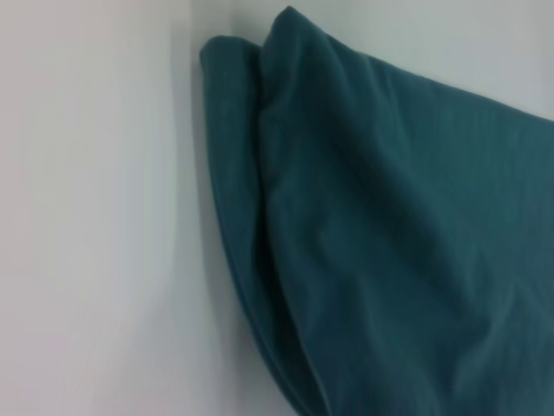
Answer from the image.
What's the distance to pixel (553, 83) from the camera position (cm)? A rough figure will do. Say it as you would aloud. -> Thirty-nine centimetres
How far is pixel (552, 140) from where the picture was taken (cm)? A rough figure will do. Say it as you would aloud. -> Thirty-seven centimetres
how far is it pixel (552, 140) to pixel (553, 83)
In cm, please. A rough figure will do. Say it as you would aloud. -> Five centimetres
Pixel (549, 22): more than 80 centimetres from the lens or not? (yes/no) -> No
